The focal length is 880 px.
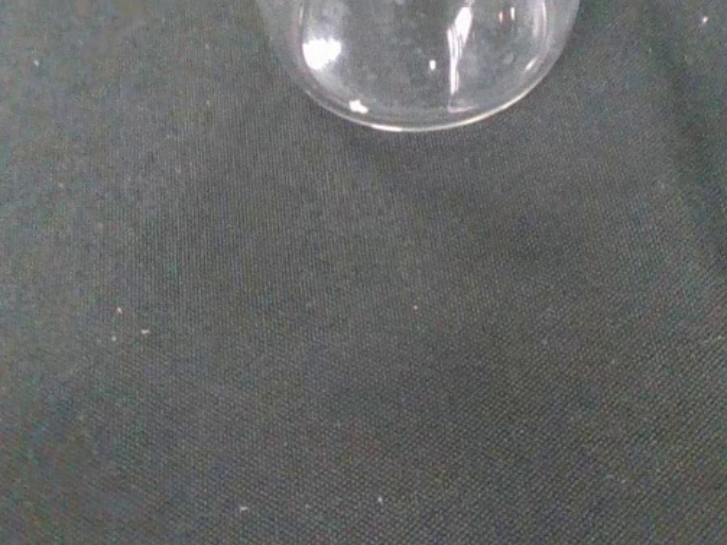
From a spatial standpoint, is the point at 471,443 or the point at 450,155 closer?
the point at 471,443

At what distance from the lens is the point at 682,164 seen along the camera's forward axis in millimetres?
166

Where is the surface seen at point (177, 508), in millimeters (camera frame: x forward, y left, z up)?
(148, 31, -39)

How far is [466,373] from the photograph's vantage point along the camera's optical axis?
15.3 centimetres

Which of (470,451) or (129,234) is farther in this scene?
(129,234)

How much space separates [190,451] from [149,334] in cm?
2.4

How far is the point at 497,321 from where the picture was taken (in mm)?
156

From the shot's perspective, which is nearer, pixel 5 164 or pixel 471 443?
pixel 471 443

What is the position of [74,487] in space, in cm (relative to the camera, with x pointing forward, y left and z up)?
(15.2, 4.8, -3.6)

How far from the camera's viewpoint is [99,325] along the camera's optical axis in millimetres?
164

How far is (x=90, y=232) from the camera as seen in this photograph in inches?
6.78

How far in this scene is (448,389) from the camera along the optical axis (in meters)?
0.15

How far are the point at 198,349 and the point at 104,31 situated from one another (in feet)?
0.26

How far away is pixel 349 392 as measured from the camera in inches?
6.05

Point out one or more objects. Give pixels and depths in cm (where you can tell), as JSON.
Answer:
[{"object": "beaker", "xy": [425, 18]}, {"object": "cloth", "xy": [398, 378], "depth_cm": 15.4}]

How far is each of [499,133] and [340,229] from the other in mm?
37

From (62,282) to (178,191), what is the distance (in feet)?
0.09

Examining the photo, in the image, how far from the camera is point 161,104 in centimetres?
18.4
